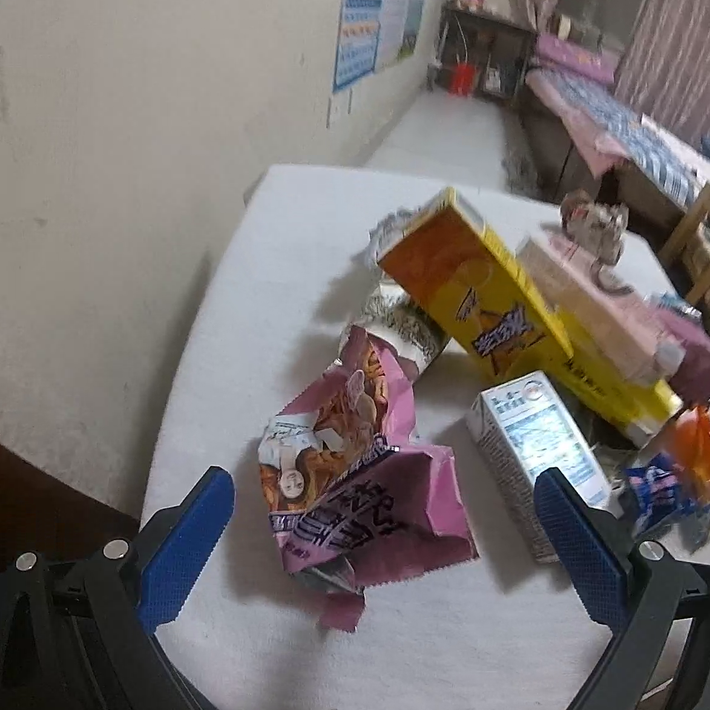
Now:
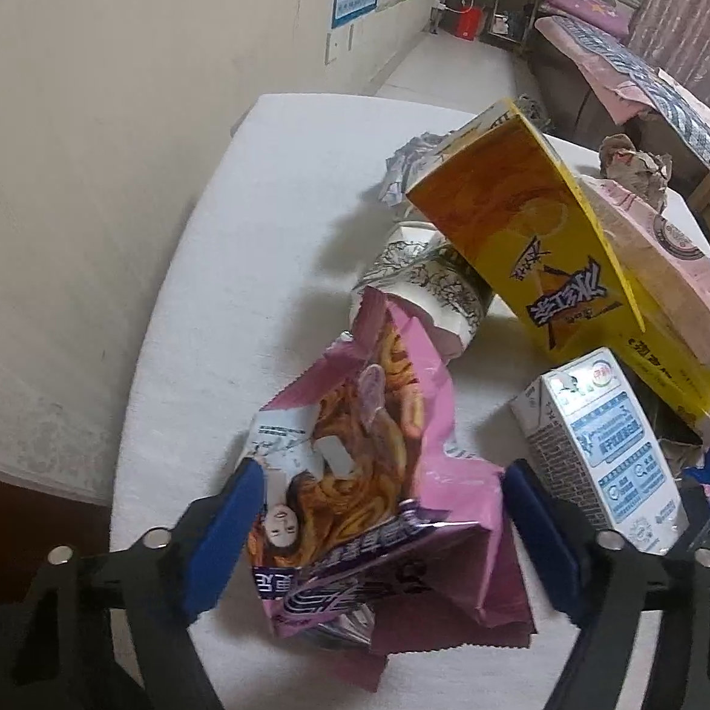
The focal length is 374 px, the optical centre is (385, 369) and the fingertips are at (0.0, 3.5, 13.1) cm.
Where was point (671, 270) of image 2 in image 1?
[599, 306]
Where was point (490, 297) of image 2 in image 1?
[446, 338]
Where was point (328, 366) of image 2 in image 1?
[325, 383]
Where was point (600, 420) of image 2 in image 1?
[531, 425]
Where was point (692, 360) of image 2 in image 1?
[619, 377]
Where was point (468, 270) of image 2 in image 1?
[425, 316]
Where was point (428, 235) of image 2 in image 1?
[400, 291]
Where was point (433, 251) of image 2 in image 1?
[401, 302]
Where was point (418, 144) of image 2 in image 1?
[393, 218]
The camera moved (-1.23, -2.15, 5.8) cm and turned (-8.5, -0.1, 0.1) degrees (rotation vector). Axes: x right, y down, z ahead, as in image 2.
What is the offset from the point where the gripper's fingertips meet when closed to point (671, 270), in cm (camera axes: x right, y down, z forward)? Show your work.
In image 1: (599, 306)
Lens distortion: too large to triangulate
Depth ≈ 16.1 cm
Right of the camera ≈ 16.4 cm
Down from the camera ≈ -5.6 cm
Offset = (right, down, depth) − fingertips = (16.4, -5.6, 16.1) − (0.0, 3.5, 13.1) = (16.4, -9.1, 3.0) cm
Between the fingers? no
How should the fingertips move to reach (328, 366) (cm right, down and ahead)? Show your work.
In image 1: (325, 383)
Lens distortion: small
Corrected for the turn = (325, 383) rotated by (8.5, 0.1, -0.1) degrees = (325, 327)
Shift in y = 327 − 366 = -39 px
Pixels from centre = 327 − 369 = -42 px
Depth = (focal length × move down − pixels from centre × move ahead) ÷ shift = (374 × (-2.15) − (-42) × 5.8) ÷ (-39) = (-804.1 − (-243.6)) ÷ (-39) = -560.5 ÷ (-39) = 14.4 cm
Right of the camera = (x − centre x) × depth ÷ focal length = (328 − 385) × 14.4 ÷ 374 = -2.2 cm
Down from the camera = (y − centre y) × depth ÷ focal length = (366 − 369) × 14.4 ÷ 374 = -0.1 cm
Offset = (right, down, depth) − fingertips = (-2.2, -0.1, 14.4) − (0.0, 3.5, 13.1) = (-2.2, -3.6, 1.3) cm
Between the fingers? no
